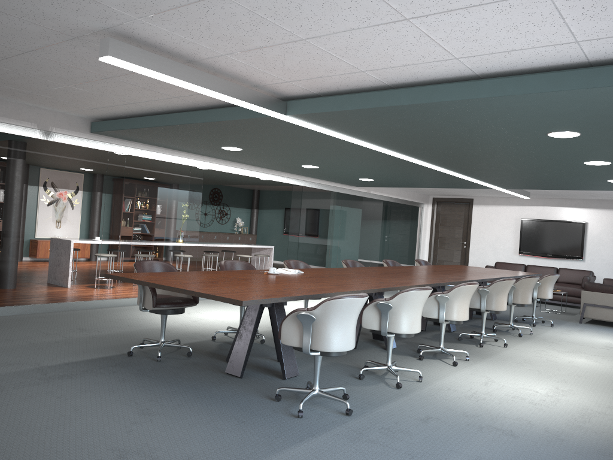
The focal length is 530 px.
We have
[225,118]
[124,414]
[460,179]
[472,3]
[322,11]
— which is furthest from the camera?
[460,179]

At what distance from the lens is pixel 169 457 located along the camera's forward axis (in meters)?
2.54

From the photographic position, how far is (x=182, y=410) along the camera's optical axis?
3.17 m

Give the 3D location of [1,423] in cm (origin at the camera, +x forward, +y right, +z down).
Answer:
(278, -160, 101)

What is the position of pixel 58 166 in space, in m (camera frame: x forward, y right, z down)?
(5.87, -2.74, -0.70)

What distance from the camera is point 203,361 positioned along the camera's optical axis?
170 inches

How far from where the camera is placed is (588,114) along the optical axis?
3520mm

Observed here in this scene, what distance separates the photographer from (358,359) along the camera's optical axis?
4764mm

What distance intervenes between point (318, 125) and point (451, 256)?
9.23m

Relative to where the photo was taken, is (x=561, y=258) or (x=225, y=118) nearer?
(x=225, y=118)

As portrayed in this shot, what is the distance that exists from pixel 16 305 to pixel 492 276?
5.55 meters

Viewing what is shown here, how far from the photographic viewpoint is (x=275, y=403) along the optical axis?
341cm

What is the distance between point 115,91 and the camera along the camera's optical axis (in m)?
4.60

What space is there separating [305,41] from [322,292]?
5.39ft

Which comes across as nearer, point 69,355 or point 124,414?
point 124,414

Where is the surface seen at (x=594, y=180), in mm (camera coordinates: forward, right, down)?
(6849, 3711, -637)

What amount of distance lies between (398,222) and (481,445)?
954 cm

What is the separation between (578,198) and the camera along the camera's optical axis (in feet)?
36.6

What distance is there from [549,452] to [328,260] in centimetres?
729

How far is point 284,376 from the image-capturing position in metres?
3.95

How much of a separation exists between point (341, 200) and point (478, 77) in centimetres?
698

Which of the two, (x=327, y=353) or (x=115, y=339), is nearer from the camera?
(x=327, y=353)

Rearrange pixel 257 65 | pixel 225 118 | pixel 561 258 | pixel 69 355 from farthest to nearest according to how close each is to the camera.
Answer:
pixel 561 258, pixel 225 118, pixel 69 355, pixel 257 65
